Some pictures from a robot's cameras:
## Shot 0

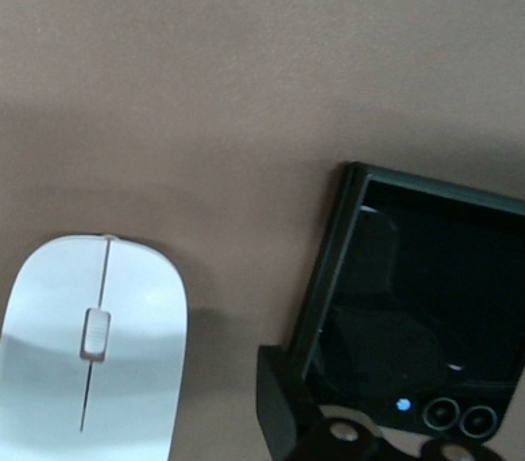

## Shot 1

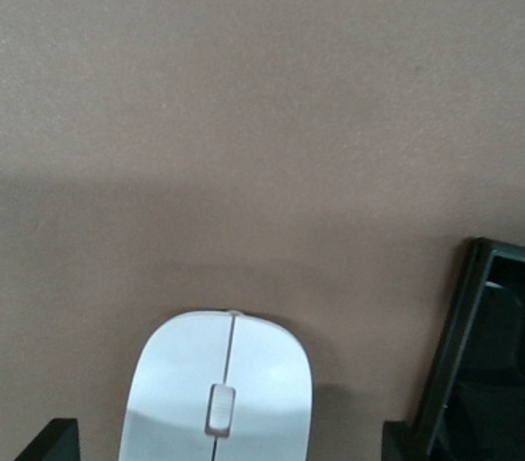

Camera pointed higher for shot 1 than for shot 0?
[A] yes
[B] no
A
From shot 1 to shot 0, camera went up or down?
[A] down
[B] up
A
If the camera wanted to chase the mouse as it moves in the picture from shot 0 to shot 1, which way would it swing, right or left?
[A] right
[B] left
A
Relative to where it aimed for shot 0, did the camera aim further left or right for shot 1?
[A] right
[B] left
B
